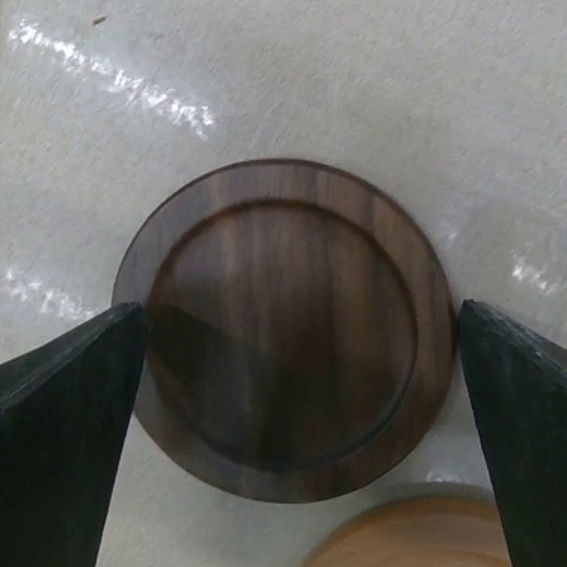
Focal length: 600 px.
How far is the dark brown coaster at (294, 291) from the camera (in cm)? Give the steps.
Physical size ≈ 8.7 cm
Opposite edges: (253, 162), (322, 498)
Size in the image = √((322 - 253)² + (498 - 162)²) = 343 px
Depth = focal length × physical size / size in the image = 600 × 8.7 / 343 = 15.2 cm
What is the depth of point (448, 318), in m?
0.146
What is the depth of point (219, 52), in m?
0.152
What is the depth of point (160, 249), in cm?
15.1
